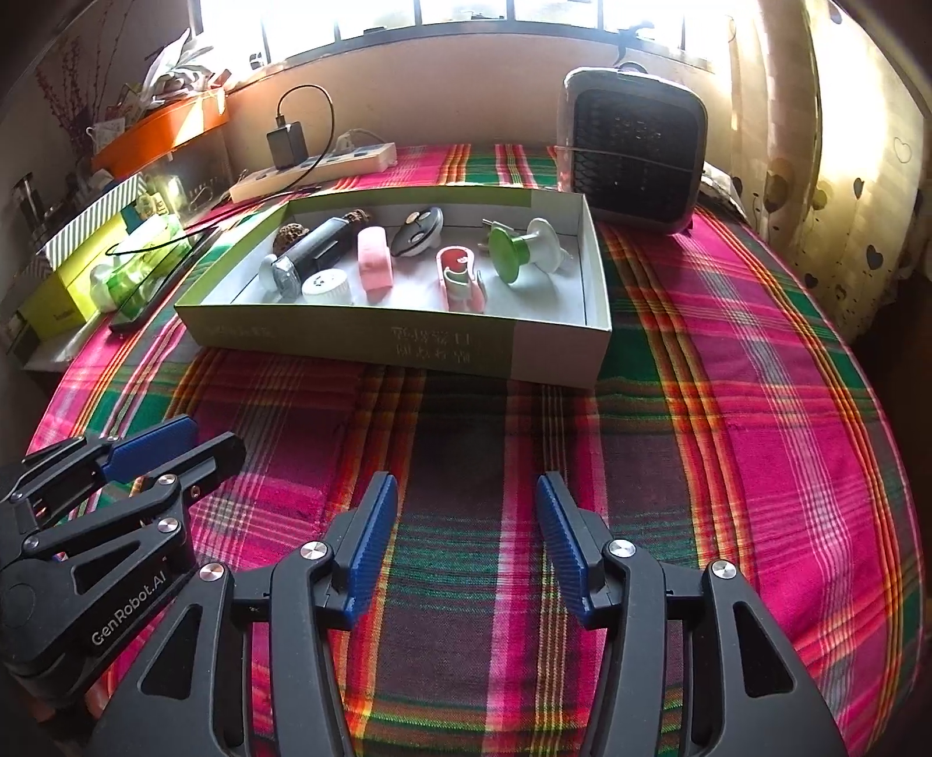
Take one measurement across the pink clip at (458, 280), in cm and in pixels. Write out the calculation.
Real size ≈ 2.1 cm
Edge pixels: (440, 283), (480, 277)
Size in pixels = √((480 - 440)² + (283 - 277)²) = 40 px
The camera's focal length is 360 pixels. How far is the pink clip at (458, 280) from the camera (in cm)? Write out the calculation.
Depth = focal length × real size / size in pixels = 360 × 2.1 / 40 = 18.9 cm
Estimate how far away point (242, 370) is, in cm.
17.4
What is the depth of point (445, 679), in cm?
8.6
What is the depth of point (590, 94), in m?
0.175
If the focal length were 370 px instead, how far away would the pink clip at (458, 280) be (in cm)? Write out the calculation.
Depth = focal length × real size / size in pixels = 370 × 2.1 / 40 = 19.4 cm
